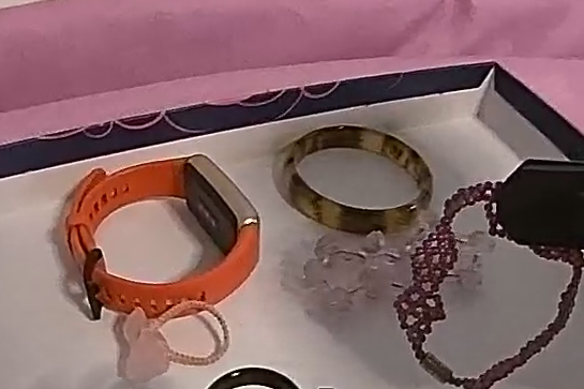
A gripper closing on the orange watch @ x=227, y=219 needs an opening of about 63mm.
Relative to the camera, the orange watch @ x=227, y=219 sits at a depth of 222mm.
